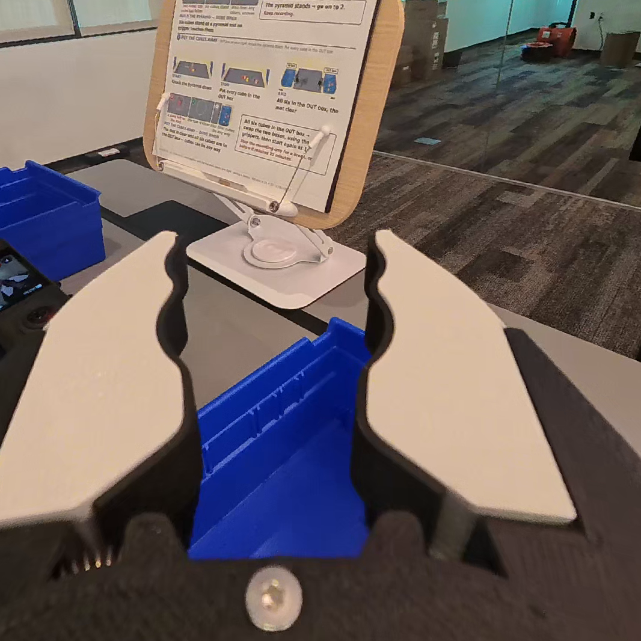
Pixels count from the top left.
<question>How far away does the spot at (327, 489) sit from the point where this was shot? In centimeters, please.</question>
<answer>39.5 cm.</answer>
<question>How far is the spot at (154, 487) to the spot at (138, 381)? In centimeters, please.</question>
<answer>1.8 cm.</answer>
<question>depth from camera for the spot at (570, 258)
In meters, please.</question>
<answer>2.079 m.</answer>
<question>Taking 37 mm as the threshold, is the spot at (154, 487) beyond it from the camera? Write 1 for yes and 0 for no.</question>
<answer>1</answer>
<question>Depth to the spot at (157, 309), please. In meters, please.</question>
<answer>0.095 m.</answer>
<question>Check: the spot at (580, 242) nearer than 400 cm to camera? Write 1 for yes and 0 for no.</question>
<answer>1</answer>
